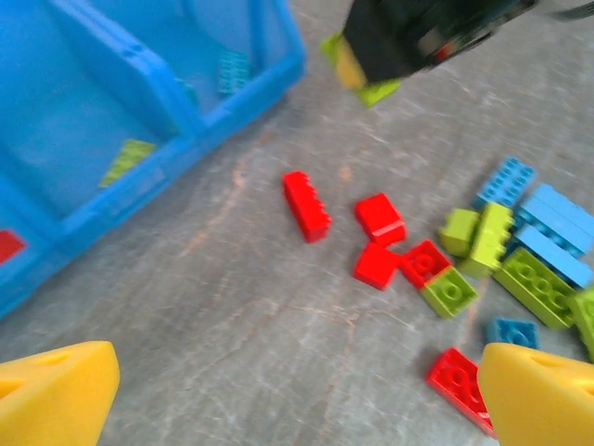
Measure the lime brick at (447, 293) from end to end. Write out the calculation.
Physical size ≈ 3.6 cm
Edge pixels: (433, 308), (463, 279)
Apparent size = √((463 - 433)² + (308 - 279)²) = 42 px
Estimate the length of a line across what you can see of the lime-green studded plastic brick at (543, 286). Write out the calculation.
Physical size ≈ 3.6 cm
Edge pixels: (526, 306), (554, 275)
Apparent size = √((554 - 526)² + (306 - 275)²) = 42 px
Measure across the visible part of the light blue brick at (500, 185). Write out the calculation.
Physical size ≈ 3.3 cm
Edge pixels: (490, 177), (518, 199)
Apparent size = √((518 - 490)² + (199 - 177)²) = 36 px
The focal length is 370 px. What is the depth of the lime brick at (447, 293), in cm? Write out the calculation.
Distance from the camera = focal length × physical size / apparent size = 370 × 3.6 / 42 = 31.7 cm
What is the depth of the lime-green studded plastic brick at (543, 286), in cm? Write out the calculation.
Distance from the camera = focal length × physical size / apparent size = 370 × 3.6 / 42 = 31.7 cm
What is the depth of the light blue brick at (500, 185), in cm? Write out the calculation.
Distance from the camera = focal length × physical size / apparent size = 370 × 3.3 / 36 = 33.9 cm
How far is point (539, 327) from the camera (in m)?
0.31
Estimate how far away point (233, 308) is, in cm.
32.5
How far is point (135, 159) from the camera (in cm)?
37.9
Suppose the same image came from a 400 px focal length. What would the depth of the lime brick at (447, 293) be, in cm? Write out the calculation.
Distance from the camera = focal length × physical size / apparent size = 400 × 3.6 / 42 = 34.3 cm
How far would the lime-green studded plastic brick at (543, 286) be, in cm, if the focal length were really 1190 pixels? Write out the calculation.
Distance from the camera = focal length × physical size / apparent size = 1190 × 3.6 / 42 = 102.0 cm
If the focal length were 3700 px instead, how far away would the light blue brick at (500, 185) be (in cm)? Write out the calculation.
Distance from the camera = focal length × physical size / apparent size = 3700 × 3.3 / 36 = 339.2 cm
